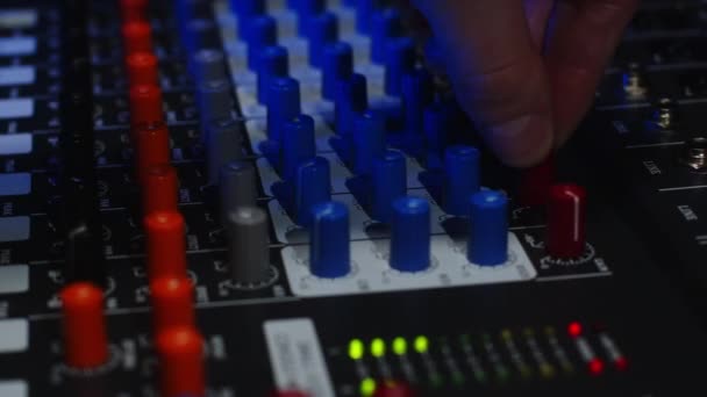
Q: Not the length, the width: how wide is the blue knob located at (329, 240)? (Unit: metres)
A: 0.007
Q: How long is the red knob shaft located at (84, 325) from one end to the other? (Unit: metres)
A: 0.016
Q: How long is the blue knob located at (329, 240)? (Unit: metres)
A: 0.015
